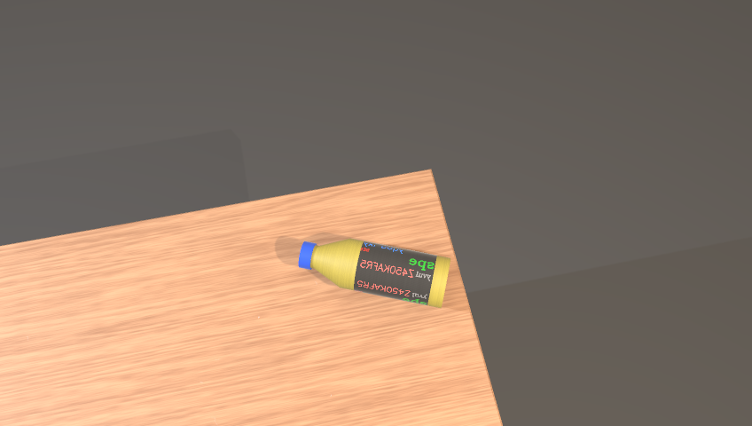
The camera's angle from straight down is 27°.
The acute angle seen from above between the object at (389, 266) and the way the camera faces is 78°.
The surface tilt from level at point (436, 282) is 25°.
